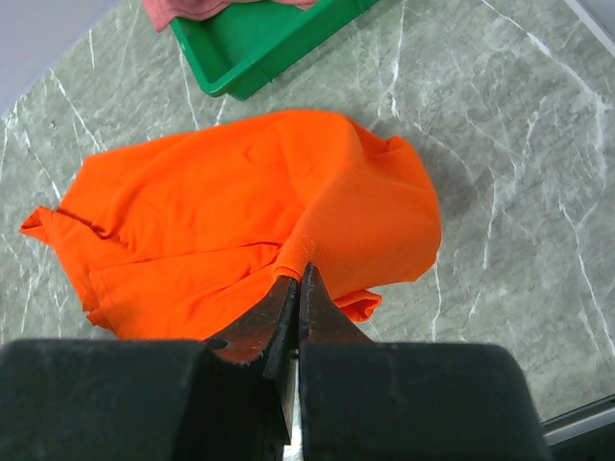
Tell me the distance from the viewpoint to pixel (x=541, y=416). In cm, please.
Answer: 33.0 cm
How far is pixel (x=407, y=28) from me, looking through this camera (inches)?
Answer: 15.6 in
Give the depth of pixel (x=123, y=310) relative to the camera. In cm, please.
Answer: 47.0 cm
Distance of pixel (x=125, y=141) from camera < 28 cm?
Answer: no
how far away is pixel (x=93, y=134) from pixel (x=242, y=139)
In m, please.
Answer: 0.262 m
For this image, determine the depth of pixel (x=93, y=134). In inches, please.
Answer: 21.2 in
